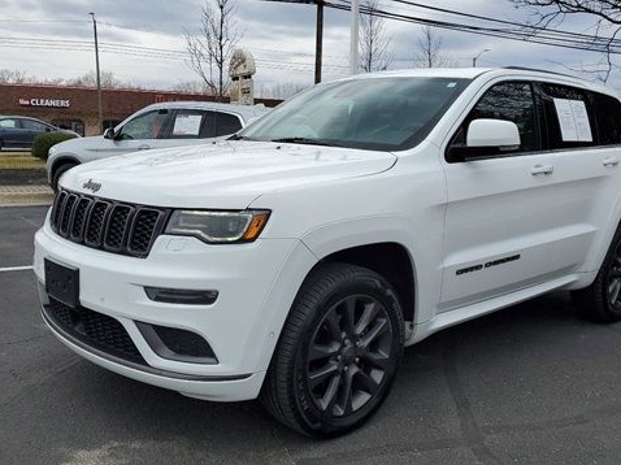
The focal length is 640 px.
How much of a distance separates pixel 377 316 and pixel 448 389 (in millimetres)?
852

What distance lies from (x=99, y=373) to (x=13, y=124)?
89.5ft

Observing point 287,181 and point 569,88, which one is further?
point 569,88

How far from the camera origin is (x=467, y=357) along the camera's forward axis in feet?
13.6

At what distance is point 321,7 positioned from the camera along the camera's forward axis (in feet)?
64.1

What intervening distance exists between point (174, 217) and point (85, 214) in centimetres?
60

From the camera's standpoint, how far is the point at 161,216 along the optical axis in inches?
104

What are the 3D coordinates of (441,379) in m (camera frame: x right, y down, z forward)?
(0.77, 0.87, 3.78)

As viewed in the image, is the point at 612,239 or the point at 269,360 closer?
the point at 269,360

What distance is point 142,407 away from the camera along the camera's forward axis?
3309 mm

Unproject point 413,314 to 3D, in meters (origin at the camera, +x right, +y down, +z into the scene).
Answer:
(0.54, 0.43, 3.36)

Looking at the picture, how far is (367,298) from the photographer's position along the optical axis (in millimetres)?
3041

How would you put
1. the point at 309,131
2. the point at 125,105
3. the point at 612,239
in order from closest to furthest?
1. the point at 309,131
2. the point at 612,239
3. the point at 125,105

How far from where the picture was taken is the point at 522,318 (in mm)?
5036

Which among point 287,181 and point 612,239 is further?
point 612,239

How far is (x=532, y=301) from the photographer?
218 inches

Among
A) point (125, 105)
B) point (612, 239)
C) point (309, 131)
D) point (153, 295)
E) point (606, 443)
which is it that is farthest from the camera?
point (125, 105)

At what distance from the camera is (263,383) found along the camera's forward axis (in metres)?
2.81

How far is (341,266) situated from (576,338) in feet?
8.12

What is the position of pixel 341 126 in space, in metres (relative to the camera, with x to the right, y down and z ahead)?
(0.18, -0.64, 3.86)

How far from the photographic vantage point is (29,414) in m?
3.22

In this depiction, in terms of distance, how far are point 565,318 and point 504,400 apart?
183 cm

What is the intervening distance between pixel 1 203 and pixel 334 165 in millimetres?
9395
